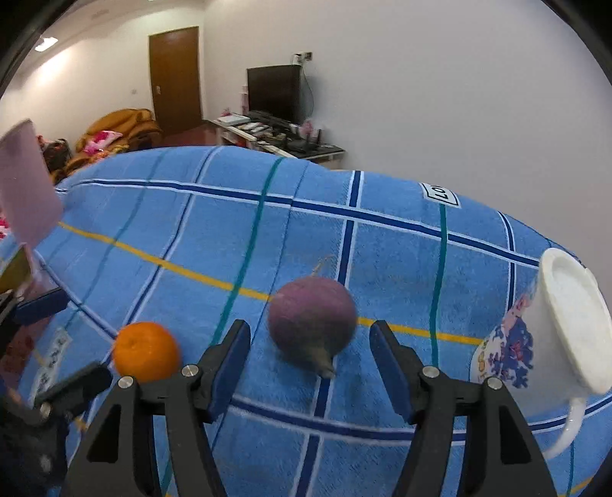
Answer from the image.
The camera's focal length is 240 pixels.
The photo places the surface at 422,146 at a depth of 91.8 cm.
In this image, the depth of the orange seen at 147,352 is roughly 11.1 cm.
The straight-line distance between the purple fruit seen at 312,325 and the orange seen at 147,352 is 10.3 cm.
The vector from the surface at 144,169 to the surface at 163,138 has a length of 410.1 cm.
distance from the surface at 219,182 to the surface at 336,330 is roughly 18.6 cm
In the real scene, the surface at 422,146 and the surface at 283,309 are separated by 112.5 cm, point to point.
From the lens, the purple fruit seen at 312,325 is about 12.2 cm away.
